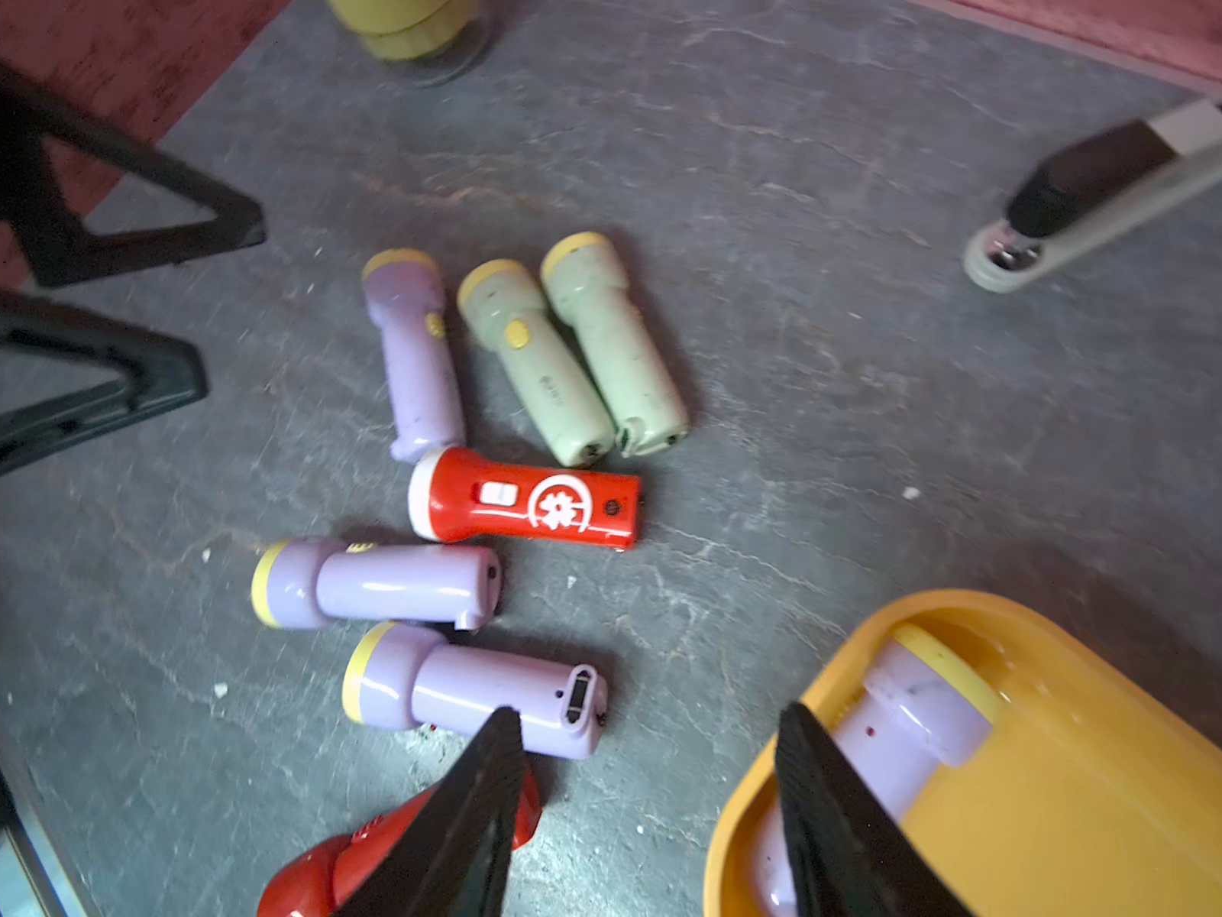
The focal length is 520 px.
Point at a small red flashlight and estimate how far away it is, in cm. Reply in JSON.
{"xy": [470, 494], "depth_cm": 26.2}
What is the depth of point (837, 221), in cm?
31.2
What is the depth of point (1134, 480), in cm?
24.4
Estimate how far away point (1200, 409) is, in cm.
24.7
